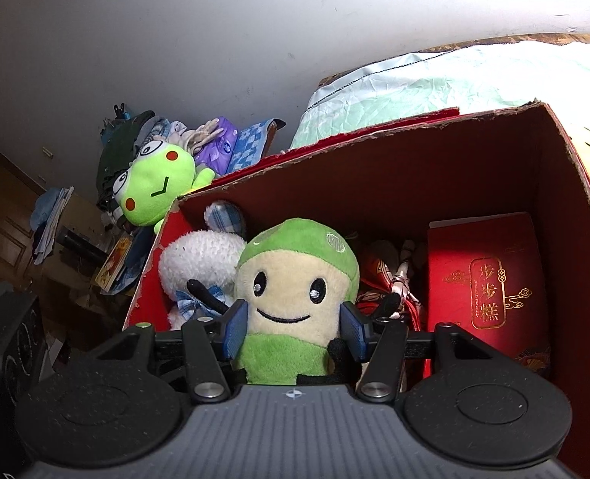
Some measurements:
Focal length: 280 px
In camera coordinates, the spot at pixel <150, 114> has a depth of 621 mm.
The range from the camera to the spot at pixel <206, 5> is 418 mm.
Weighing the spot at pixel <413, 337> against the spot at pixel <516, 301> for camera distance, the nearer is the spot at pixel <413, 337>.
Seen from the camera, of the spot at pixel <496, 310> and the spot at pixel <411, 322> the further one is the spot at pixel <411, 322>.
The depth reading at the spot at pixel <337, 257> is 145 mm.
